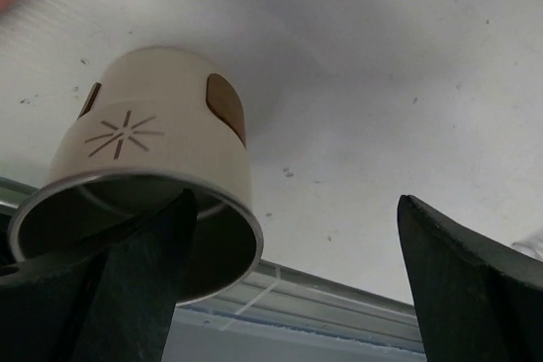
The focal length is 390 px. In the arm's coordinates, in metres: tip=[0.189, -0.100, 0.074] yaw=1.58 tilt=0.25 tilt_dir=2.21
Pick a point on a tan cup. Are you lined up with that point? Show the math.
Tan cup: pixel (157, 132)
Spot straight below the gripper: (274, 105)
Gap right in the image ≈ -0.042 m
Gap up in the image ≈ 0.038 m (as if seen from straight overhead; perspective puts the point's pixel below the landing spot)
Image right, in the arm's axes = (cos(yaw), sin(yaw)) = (cos(1.58), sin(1.58)) = (-0.009, 1.000)
Image up, in the arm's axes = (-sin(yaw), cos(yaw)) = (-1.000, -0.009)
Move = gap right × image right + gap up × image up = -0.042 × (-0.009, 1.000) + 0.038 × (-1.000, -0.009) = (-0.038, -0.042) m
Target = tip + move = (0.189, -0.100) + (-0.038, -0.042) = (0.151, -0.142) m
Distance to move = √((-0.038)² + (-0.042)²) = 0.057 m
Lined up (within 0.02 m)? 0.057 ≥ 0.02, so no
